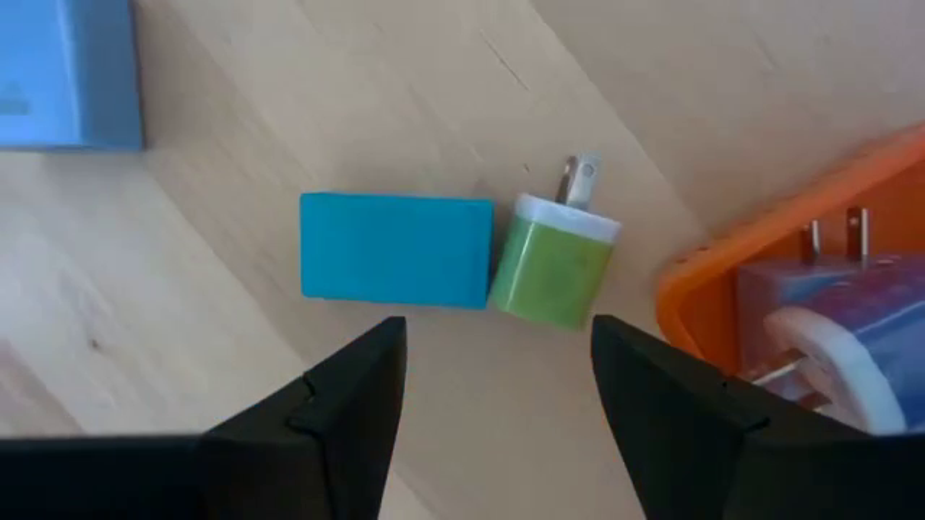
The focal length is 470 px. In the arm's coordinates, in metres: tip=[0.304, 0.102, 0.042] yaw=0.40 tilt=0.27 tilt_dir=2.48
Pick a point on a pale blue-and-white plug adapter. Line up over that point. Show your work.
Pale blue-and-white plug adapter: at (824, 312)
Going straight down, the gripper lands at: (509, 309)
Error right in the picture ≈ 0.077 m
Error up in the picture ≈ 0.004 m
Picture right, in the arm's axes = (cos(yaw), sin(yaw)) = (cos(0.40), sin(0.40)) = (0.921, 0.389)
Picture up, in the arm's axes = (-sin(yaw), cos(yaw)) = (-0.389, 0.921)
Move = error right * picture right + error up * picture up = 0.077 * (0.921, 0.389) + 0.004 * (-0.389, 0.921) = (0.069, 0.034) m
New position = tip + move = (0.304, 0.102) + (0.069, 0.034) = (0.373, 0.136) m
Length of the move = sqrt(0.069^2 + 0.034^2) = 0.077 m
Already lined up (within 0.02 m)? 0.077 >= 0.02, so no
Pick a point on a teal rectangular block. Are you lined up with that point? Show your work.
Teal rectangular block: at (396, 249)
Going straight down, the gripper lands at: (509, 309)
Error right in the picture ≈ -0.037 m
Error up in the picture ≈ 0.016 m
Picture right, in the arm's axes = (cos(yaw), sin(yaw)) = (cos(0.40), sin(0.40)) = (0.921, 0.389)
Picture up, in the arm's axes = (-sin(yaw), cos(yaw)) = (-0.389, 0.921)
Move = error right * picture right + error up * picture up = -0.037 * (0.921, 0.389) + 0.016 * (-0.389, 0.921) = (-0.040, 0.000) m
New position = tip + move = (0.304, 0.102) + (-0.040, 0.000) = (0.264, 0.102) m
Length of the move = sqrt((-0.040)^2 + 0.000^2) = 0.040 m
Lined up (within 0.02 m)? 0.040 >= 0.02, so no
